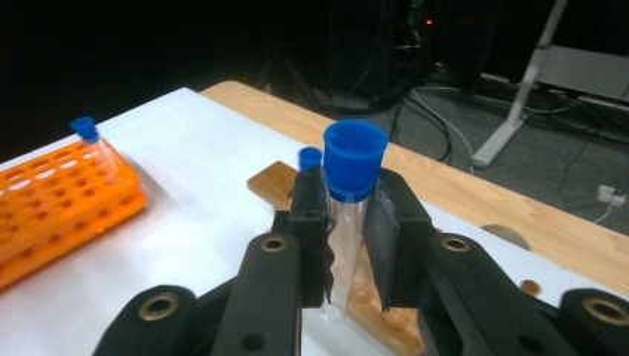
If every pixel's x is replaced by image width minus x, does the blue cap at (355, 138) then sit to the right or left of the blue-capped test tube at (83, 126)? left
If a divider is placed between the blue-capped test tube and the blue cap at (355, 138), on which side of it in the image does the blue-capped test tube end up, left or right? left
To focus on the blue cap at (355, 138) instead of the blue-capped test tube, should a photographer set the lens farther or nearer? nearer
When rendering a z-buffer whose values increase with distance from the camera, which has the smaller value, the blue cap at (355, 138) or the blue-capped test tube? the blue cap
